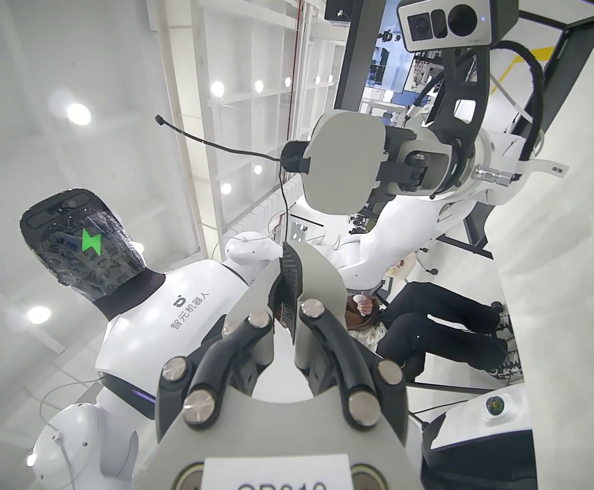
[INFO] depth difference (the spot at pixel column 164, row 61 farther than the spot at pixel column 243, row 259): 5.8 ft
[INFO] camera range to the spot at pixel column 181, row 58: 7.6 ft
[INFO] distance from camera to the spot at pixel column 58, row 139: 6.5 ft
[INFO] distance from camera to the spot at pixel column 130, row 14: 6.6 ft
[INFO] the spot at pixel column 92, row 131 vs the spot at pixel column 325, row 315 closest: the spot at pixel column 325, row 315
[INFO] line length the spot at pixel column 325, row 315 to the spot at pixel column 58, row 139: 10.1 ft
